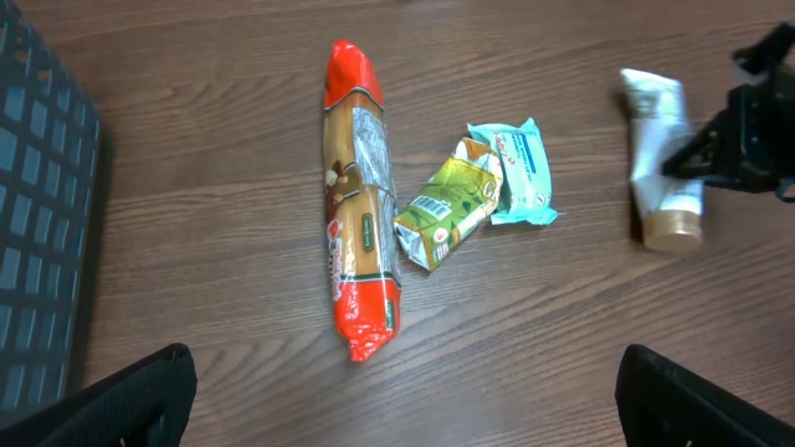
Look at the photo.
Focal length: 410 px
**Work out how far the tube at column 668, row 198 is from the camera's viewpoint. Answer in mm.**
399 mm

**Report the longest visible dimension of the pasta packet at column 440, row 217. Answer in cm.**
12.9 cm

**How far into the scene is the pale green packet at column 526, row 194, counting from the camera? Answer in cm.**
38.9 cm

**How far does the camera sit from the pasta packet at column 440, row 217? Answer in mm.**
357 mm

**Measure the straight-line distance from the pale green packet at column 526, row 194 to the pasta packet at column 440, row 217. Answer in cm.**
9.5 cm

